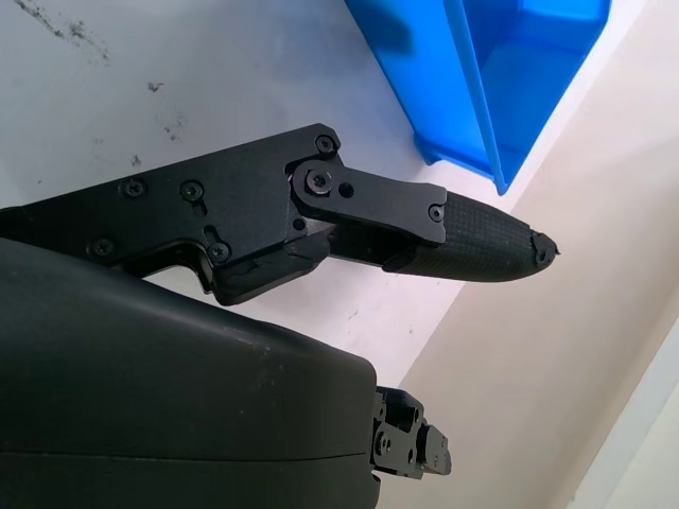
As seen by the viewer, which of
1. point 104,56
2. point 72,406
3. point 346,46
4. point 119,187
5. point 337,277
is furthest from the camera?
point 337,277

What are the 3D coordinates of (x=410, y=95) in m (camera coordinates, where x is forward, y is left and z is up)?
(0.248, -0.037, 0.095)

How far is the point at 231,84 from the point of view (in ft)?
0.564

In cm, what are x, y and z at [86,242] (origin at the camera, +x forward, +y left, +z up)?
(6.8, 4.3, 0.2)

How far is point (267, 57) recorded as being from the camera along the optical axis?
0.180 meters

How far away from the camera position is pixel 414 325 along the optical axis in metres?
0.481

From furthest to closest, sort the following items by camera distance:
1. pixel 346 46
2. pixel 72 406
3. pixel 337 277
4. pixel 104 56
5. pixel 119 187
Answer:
pixel 337 277, pixel 346 46, pixel 104 56, pixel 119 187, pixel 72 406

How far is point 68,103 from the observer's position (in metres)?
0.131

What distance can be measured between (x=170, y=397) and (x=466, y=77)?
0.176m

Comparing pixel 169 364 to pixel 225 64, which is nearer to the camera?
pixel 169 364

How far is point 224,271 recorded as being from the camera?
0.077 meters

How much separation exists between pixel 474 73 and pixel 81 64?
0.149 m

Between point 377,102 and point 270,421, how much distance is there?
0.220 m

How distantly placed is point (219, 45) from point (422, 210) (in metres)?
0.119

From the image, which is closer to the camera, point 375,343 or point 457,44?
point 457,44

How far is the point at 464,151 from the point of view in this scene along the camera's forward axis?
0.270m

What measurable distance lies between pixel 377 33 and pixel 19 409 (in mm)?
211

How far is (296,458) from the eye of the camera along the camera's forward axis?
2.80 inches

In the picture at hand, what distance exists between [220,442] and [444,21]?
0.553ft

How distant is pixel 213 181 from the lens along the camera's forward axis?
0.252ft

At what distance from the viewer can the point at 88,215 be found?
6.8cm

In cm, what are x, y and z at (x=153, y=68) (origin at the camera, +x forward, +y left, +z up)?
(14.6, 6.9, 6.6)

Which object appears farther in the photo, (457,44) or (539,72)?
(539,72)
